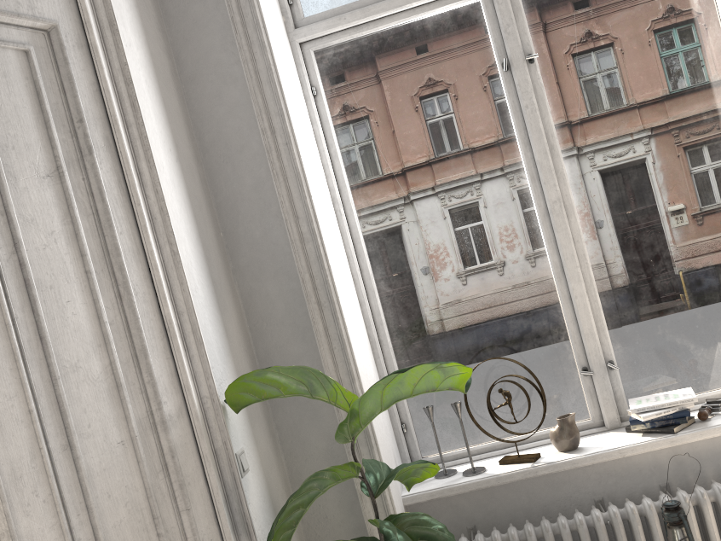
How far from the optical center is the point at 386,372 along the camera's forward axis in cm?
321

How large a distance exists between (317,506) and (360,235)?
113 centimetres

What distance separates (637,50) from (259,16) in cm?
152

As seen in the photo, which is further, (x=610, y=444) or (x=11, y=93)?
(x=610, y=444)

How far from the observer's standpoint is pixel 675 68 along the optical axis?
3.07 meters

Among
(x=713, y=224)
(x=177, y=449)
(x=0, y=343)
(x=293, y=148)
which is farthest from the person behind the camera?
(x=713, y=224)

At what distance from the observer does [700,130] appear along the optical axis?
3066mm

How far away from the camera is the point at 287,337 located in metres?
2.78

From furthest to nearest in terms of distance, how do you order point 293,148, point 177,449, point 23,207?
point 293,148 → point 177,449 → point 23,207

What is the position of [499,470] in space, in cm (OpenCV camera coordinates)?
(55, 78, 294)

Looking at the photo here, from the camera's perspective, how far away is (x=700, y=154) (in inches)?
121

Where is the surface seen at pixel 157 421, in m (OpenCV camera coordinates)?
(-0.54, 0.40, 2.01)

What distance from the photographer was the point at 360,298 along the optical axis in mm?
3211

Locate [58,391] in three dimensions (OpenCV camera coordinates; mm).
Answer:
(-714, 285, 1778)

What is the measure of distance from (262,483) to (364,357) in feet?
2.23

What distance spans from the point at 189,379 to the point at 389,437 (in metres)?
1.17

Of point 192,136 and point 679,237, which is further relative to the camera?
point 679,237

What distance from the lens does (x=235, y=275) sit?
2.80 meters

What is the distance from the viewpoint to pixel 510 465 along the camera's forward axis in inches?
117

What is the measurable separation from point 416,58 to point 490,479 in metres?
1.74

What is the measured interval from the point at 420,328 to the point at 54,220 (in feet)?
5.64

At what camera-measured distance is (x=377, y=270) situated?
325 centimetres

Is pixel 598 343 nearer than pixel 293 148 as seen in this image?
No
